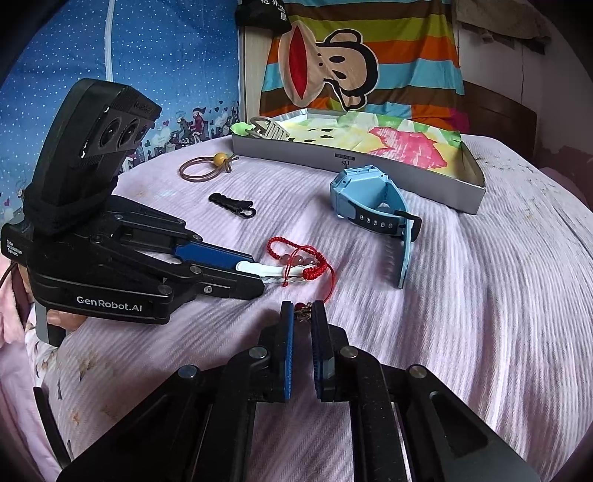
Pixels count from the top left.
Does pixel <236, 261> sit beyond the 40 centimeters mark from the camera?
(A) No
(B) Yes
(A)
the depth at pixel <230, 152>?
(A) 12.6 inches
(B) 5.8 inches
(A)
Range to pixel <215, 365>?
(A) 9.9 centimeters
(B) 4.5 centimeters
(A)
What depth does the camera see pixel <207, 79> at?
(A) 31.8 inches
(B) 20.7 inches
(A)
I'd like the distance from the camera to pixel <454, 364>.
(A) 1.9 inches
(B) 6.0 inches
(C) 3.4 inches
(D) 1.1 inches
(C)
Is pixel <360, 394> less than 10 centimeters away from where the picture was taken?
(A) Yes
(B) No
(A)
